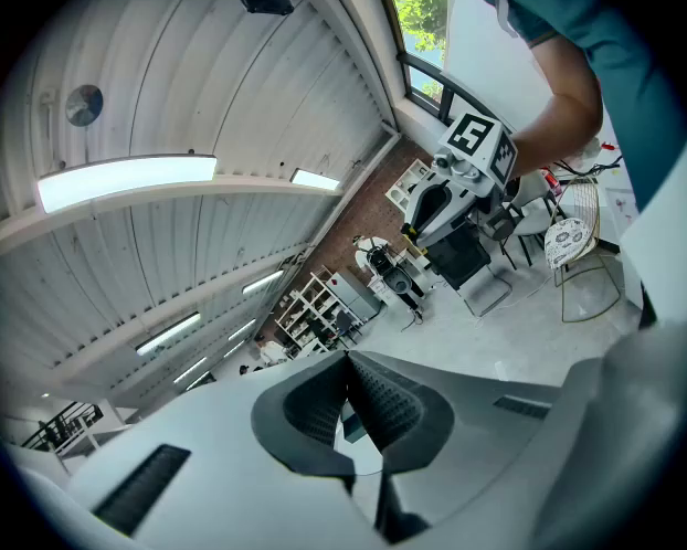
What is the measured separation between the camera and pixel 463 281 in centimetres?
214.4

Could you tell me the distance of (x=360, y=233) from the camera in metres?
6.203

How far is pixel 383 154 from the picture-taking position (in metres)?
4.587

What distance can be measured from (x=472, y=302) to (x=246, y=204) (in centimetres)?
473.1

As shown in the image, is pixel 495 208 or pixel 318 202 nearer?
pixel 495 208

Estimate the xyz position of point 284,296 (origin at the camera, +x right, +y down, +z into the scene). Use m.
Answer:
(-2.774, 1.023, 7.585)

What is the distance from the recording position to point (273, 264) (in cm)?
568.1

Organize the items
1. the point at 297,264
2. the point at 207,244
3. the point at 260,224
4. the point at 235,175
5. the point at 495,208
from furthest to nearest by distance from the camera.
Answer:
the point at 297,264 → the point at 260,224 → the point at 207,244 → the point at 235,175 → the point at 495,208

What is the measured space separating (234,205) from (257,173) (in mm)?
770

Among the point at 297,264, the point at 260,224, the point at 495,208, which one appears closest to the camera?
the point at 495,208

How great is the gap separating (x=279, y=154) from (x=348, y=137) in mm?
2025

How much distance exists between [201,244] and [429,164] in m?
6.611

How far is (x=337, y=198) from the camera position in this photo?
5.761 metres

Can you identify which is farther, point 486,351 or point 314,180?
point 314,180

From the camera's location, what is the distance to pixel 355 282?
6.634m

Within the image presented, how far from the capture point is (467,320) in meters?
2.315

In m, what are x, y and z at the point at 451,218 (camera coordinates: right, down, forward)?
(0.198, -0.104, 0.265)

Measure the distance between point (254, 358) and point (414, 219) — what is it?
9.657m

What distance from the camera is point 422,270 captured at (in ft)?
17.815

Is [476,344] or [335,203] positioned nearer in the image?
[476,344]

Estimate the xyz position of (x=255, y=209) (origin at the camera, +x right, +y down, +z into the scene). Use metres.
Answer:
(-1.956, -1.449, 3.312)

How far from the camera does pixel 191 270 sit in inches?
115.92

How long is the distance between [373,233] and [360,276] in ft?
6.127
